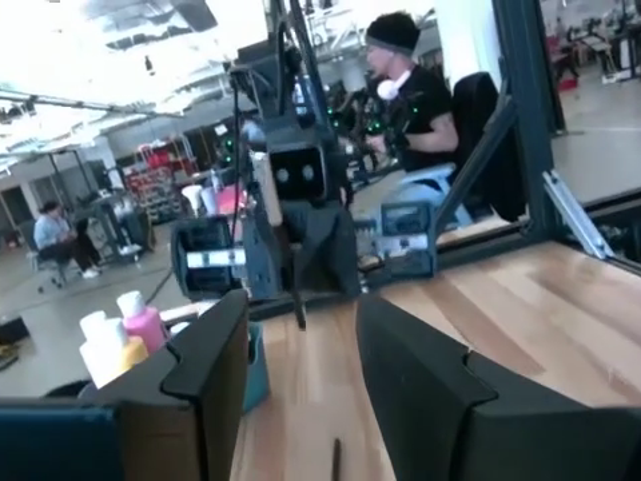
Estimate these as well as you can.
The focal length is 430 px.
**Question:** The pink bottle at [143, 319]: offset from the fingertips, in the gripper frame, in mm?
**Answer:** 150 left, then 193 down, then 334 forward

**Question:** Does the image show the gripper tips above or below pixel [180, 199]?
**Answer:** below

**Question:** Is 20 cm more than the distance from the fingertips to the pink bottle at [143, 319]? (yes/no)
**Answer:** no

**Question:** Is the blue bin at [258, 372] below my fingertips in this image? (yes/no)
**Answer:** yes

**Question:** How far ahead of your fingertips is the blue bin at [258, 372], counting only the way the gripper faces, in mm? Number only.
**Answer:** 324

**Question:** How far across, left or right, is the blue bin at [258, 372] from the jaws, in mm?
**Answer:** 20 left

